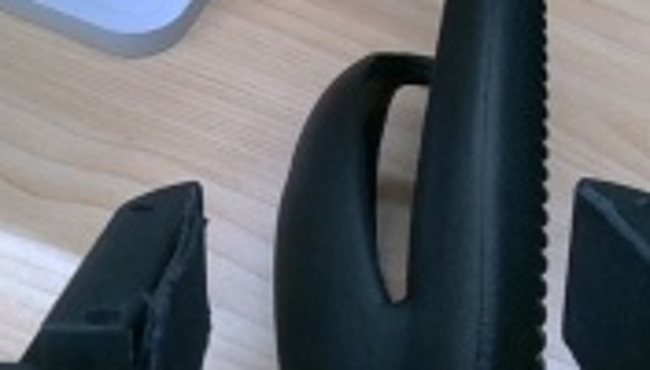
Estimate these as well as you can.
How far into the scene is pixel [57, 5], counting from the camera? 297 millimetres.
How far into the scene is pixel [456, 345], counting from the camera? 142 millimetres.
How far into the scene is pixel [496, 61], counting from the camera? 169 millimetres.
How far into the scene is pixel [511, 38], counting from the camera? 173 millimetres.
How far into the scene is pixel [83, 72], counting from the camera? 293 millimetres.
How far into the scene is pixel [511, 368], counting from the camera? 140 millimetres.
